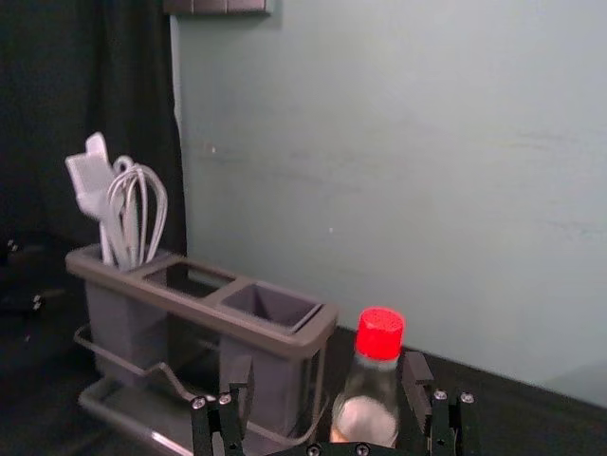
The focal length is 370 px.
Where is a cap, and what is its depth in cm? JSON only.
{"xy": [382, 323], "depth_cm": 23.9}
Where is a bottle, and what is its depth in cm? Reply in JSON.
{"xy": [365, 408], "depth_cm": 25.0}
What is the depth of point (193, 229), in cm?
101.6
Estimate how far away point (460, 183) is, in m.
0.708
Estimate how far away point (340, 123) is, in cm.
77.4
